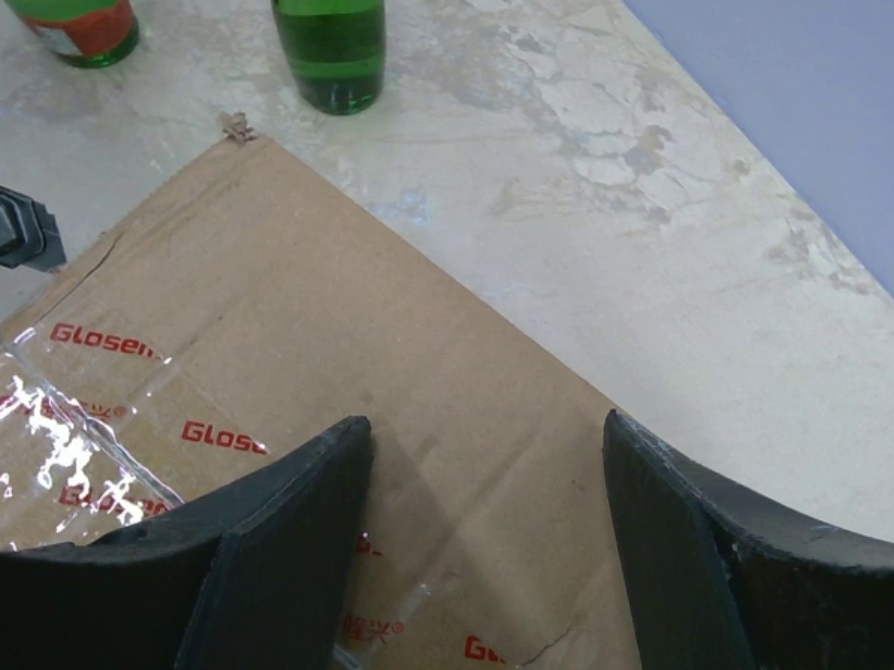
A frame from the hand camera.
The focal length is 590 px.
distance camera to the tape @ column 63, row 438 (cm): 14.0
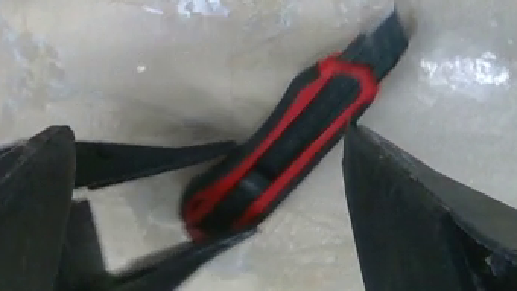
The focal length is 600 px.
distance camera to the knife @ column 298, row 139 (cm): 26.9
